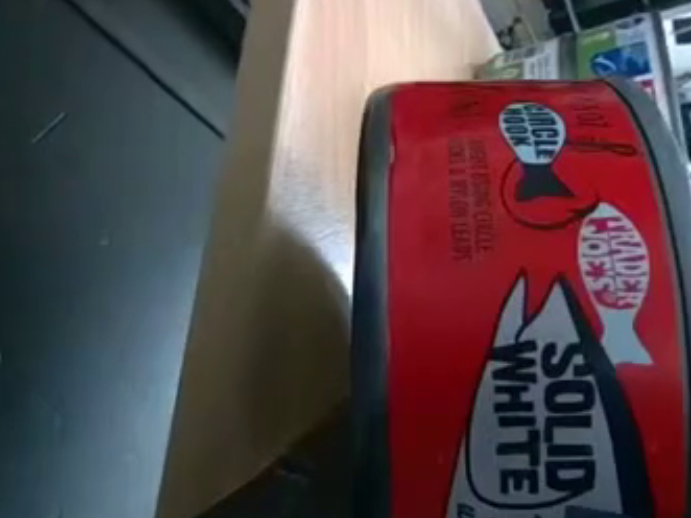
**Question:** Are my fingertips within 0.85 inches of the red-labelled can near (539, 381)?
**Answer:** no

